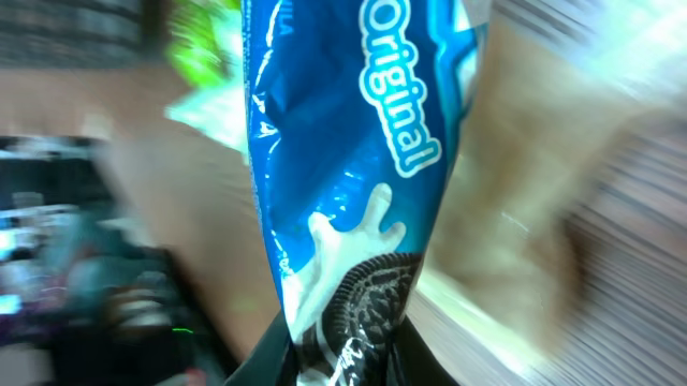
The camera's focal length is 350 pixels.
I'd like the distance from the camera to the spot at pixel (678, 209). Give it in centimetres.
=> It's 12.5 centimetres away.
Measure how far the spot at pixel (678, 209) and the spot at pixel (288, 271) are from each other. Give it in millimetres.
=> Straight line: 144 millimetres.
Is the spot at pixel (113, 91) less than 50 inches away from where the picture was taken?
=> Yes
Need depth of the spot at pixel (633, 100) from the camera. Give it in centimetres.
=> It's about 13.0 centimetres away.
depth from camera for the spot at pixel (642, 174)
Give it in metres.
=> Estimated at 0.131 metres.
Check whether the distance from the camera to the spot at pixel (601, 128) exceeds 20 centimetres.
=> No
